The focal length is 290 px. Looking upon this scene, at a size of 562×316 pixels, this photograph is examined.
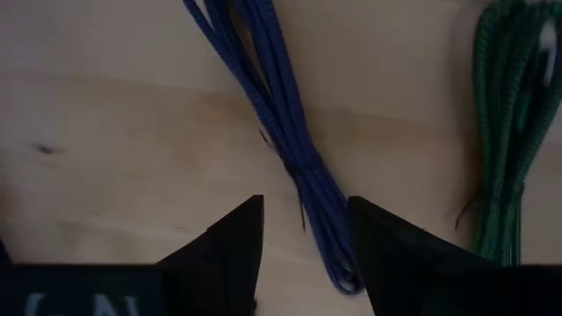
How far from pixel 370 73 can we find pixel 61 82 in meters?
0.16

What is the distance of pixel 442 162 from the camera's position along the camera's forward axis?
0.440ft

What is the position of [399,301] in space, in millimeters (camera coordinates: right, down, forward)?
(28, 34, 68)

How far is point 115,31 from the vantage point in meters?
0.13

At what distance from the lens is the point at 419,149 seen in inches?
5.24

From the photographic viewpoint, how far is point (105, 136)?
0.522 ft

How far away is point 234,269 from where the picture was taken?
0.06 meters

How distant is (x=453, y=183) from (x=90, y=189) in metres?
0.21

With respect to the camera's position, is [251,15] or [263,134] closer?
[251,15]

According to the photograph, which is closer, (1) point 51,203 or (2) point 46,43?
(2) point 46,43

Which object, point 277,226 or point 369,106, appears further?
point 277,226

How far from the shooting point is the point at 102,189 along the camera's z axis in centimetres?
17.8

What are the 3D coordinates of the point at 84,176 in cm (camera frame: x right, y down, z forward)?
(-12.4, 1.0, 17.6)

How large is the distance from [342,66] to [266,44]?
0.110 feet

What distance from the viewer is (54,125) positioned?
161mm

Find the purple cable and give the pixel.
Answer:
(281, 140)

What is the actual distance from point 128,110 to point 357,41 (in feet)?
0.39

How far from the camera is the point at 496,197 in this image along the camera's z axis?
0.419 feet
